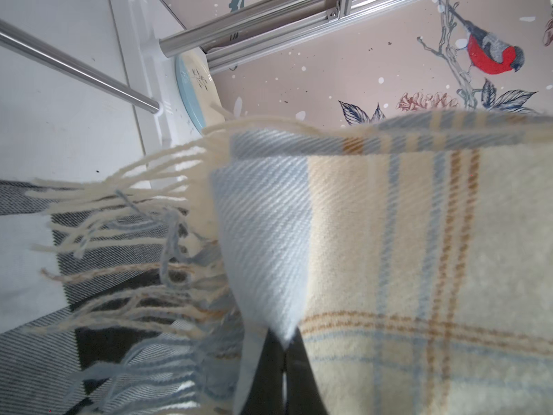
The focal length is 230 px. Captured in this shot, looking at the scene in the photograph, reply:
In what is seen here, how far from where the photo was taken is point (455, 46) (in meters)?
0.621

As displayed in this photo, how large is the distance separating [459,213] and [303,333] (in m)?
0.069

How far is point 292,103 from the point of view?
2.350 feet

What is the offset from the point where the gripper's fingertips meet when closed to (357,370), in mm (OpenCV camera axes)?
(30, 15, 1)

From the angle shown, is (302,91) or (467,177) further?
(302,91)

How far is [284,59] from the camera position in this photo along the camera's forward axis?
0.711 metres

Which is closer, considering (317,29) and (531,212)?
(531,212)

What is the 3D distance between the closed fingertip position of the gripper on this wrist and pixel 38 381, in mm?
203

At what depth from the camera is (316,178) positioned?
0.082 meters

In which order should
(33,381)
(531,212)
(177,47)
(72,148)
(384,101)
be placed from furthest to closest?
(384,101)
(177,47)
(72,148)
(33,381)
(531,212)

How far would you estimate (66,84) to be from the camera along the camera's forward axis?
0.250 metres

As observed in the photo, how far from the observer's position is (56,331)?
0.191m

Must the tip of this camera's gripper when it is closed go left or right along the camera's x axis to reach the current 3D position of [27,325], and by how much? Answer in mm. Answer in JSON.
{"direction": "left", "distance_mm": 182}

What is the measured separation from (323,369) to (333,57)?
776mm

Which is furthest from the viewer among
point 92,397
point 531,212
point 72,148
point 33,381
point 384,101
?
point 384,101

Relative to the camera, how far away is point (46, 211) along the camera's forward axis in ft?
0.664

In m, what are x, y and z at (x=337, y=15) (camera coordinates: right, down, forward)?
(0.174, -0.512, 0.645)

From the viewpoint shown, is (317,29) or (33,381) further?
(317,29)

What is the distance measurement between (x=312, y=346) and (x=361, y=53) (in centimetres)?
78.2

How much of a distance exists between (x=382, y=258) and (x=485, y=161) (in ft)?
0.144

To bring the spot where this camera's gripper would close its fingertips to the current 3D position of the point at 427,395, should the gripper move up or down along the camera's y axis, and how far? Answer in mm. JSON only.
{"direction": "down", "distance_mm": 22}

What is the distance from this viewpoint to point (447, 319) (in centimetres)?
8.5

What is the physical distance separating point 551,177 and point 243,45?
0.811m

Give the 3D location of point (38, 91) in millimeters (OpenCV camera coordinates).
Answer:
(-219, -100, 222)

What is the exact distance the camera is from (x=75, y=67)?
9.14 inches

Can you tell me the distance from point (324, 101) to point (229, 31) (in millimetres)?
439

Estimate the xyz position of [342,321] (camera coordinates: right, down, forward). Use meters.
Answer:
(0.027, 0.043, 0.094)
